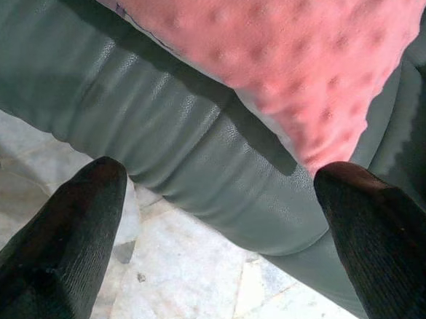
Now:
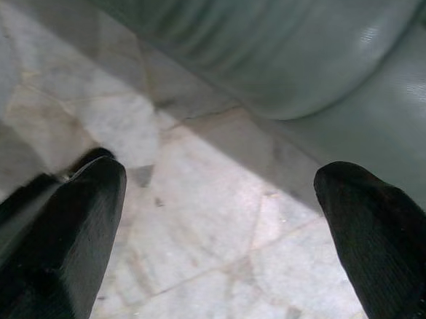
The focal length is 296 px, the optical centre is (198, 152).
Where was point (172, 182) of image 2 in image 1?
[153, 256]
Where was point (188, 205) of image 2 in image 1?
[170, 278]
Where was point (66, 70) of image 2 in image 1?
[45, 153]
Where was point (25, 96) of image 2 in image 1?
[4, 182]
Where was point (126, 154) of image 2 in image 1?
hidden
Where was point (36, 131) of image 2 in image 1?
[15, 216]
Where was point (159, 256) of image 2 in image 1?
out of view
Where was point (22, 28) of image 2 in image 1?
[0, 115]
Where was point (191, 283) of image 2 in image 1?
out of view
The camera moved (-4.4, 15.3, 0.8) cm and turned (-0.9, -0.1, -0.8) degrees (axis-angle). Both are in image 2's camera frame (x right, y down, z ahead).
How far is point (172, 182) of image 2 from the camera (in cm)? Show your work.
Same point in image 1: (153, 256)
Lens distortion: small
With the camera's turn undone = (153, 256) rotated by (0.9, 0.1, 0.8) degrees = (152, 250)
Shift in y = 250 − 182 = 68 px
Pixels from centre = 250 − 152 = 98 px
Depth = (focal length × move down − pixels from centre × move ahead) ÷ shift = (296 × 15.3 − 98 × 0.8) ÷ 68 = (4528.8 − 78.4) ÷ 68 = 4450.4 ÷ 68 = 65.4 cm
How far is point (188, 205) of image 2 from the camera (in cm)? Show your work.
Same point in image 1: (170, 278)
Lens distortion: small
With the camera's turn undone = (170, 278) rotated by (0.9, 0.1, 0.8) degrees = (169, 272)
Shift in y = 272 − 205 = 67 px
Pixels from centre = 272 − 152 = 120 px
Depth = (focal length × move down − pixels from centre × move ahead) ÷ shift = (296 × 15.3 − 120 × 0.8) ÷ 67 = (4528.8 − 96) ÷ 67 = 4432.8 ÷ 67 = 66.2 cm
